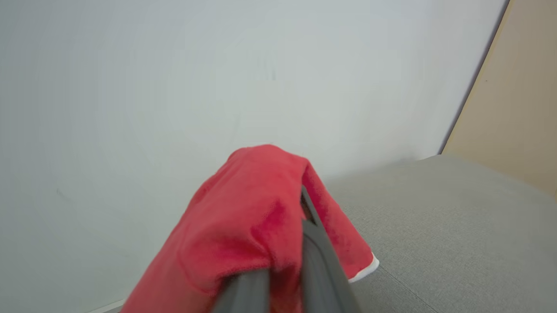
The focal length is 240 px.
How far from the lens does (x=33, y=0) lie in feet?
0.924

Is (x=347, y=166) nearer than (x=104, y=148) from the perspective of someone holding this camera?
No

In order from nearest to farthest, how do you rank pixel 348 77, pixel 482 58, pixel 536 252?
pixel 536 252
pixel 348 77
pixel 482 58

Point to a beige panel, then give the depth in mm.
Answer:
(533, 84), 1041 mm

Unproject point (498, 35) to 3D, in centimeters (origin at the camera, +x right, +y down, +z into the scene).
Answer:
(106.9, -58.9, 111.9)

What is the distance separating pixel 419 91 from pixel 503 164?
0.657 meters

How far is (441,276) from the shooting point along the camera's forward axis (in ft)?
1.301

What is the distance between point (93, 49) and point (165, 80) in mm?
107

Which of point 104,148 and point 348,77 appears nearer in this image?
point 104,148

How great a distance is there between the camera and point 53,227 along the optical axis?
383 millimetres

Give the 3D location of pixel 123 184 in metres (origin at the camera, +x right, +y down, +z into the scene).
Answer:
(-0.293, 0.053, 0.433)

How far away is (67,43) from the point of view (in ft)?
1.044

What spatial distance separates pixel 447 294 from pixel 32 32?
2.382 feet

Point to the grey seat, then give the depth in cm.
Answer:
(450, 238), 47.6 cm

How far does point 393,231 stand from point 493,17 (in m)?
1.316

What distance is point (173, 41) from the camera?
0.400 m

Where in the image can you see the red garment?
(244, 228)

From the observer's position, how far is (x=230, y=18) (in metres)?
0.443

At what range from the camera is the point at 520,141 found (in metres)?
1.098

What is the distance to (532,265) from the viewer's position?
0.426m
